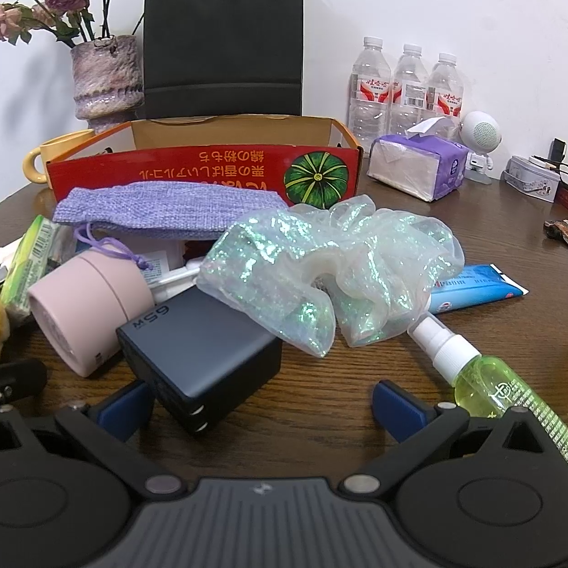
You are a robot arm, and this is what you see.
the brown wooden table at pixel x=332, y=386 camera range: 6.3 in
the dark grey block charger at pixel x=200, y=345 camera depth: 5.4 in
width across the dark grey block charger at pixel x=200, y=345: 2.1 in
